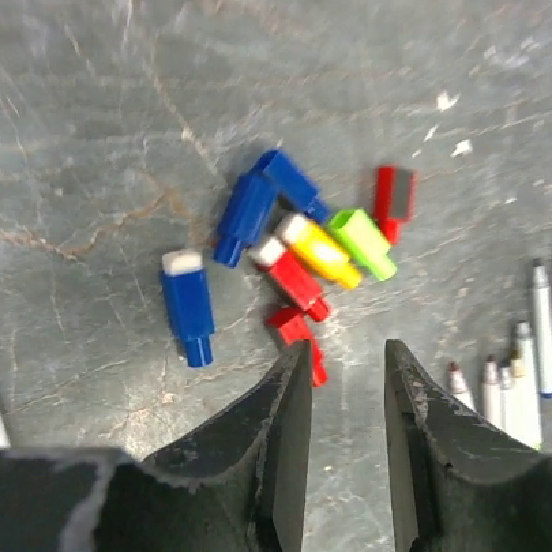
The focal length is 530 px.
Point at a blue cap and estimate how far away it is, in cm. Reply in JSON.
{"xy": [295, 186], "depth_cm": 19.7}
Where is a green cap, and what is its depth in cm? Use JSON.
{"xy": [352, 226], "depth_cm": 21.4}
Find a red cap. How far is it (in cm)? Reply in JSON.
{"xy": [288, 319], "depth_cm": 20.4}
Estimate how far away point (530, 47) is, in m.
0.29
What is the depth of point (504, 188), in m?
0.29
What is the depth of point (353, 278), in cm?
22.1
